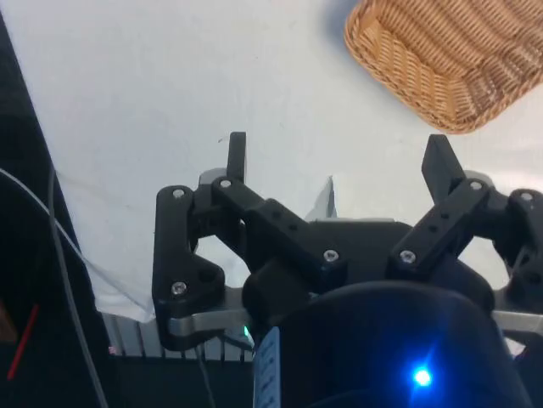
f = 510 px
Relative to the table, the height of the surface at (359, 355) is 47 centimeters.
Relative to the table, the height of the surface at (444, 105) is 4 centimeters.
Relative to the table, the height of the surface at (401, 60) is 3 centimeters.
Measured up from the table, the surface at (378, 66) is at 6 centimeters.
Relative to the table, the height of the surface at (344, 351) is 47 centimeters.
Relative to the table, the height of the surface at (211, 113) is 0 centimeters.
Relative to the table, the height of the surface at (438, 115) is 6 centimeters.
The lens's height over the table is 52 centimeters.
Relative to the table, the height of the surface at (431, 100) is 4 centimeters.
